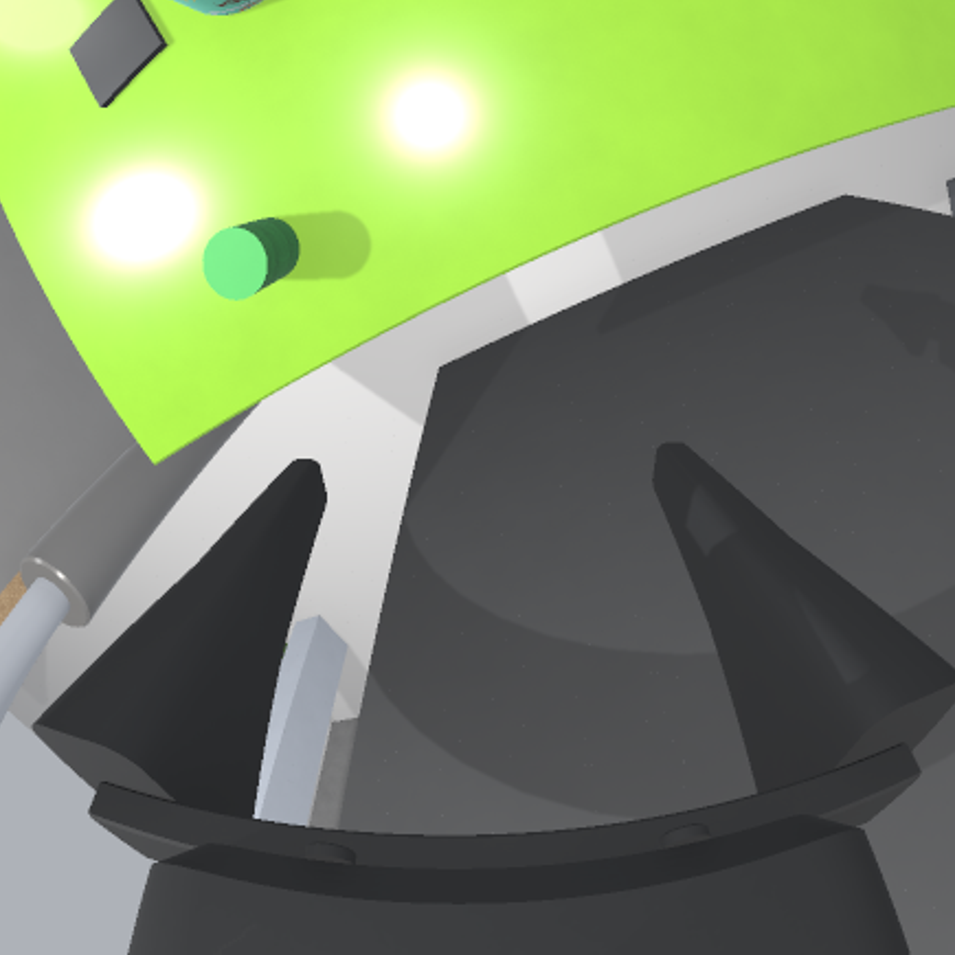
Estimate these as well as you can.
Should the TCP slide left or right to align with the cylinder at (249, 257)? left
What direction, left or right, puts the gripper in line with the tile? left
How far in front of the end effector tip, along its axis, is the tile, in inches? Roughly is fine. about 6 inches
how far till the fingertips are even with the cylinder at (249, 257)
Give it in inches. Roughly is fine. about 5 inches
